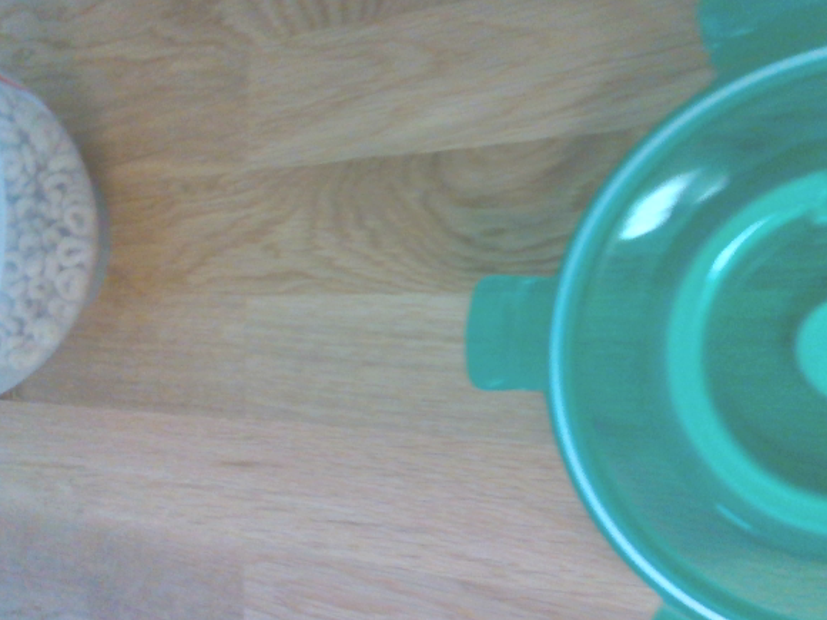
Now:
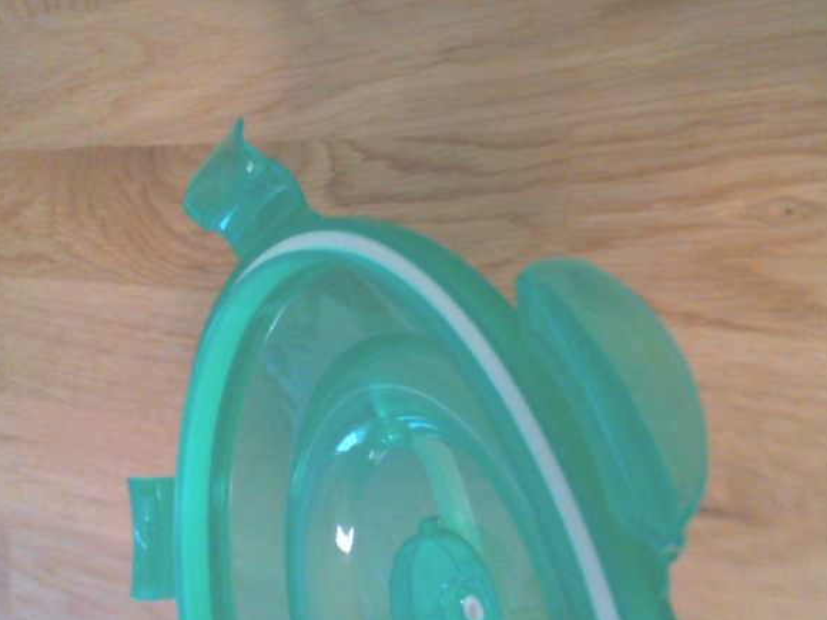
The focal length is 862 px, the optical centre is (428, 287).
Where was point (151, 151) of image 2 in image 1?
[437, 157]
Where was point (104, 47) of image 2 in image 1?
[382, 59]
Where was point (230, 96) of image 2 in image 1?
[536, 95]
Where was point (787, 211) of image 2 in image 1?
out of view
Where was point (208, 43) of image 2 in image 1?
[511, 45]
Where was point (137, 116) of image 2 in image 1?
[420, 123]
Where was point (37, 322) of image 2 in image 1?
[288, 340]
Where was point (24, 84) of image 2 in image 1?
[282, 101]
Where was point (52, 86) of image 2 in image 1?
[316, 101]
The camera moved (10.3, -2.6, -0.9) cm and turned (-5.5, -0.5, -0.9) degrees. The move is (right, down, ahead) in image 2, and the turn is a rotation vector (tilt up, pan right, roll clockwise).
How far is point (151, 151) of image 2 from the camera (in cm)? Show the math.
Match in image 1: (437, 157)
Lens distortion: small
Corrected for the turn = (437, 157) rotated by (5.5, 0.5, 0.9) degrees = (448, 71)
Shift in x = 448 - 151 = 297 px
Pixels from centre = 448 - 428 = 20 px
Depth = (focal length × move right - pixels from centre × move ahead) / shift = (862 × 10.3 - 20 × (-0.9)) / 297 = (8878.6 - (-18)) / 297 = 8896.6 / 297 = 30.0 cm
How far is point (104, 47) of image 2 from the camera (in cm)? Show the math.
Match in image 1: (382, 59)
Lens distortion: small
Corrected for the turn = (382, 59) rotated by (5.5, 0.5, 0.9) degrees = (393, -33)
Shift in x = 393 - 104 = 289 px
Pixels from centre = 393 - 428 = -35 px
Depth = (focal length × move right - pixels from centre × move ahead) / shift = (862 × 10.3 - (-35) × (-0.9)) / 289 = (8878.6 - 31.5) / 289 = 8847.1 / 289 = 30.6 cm
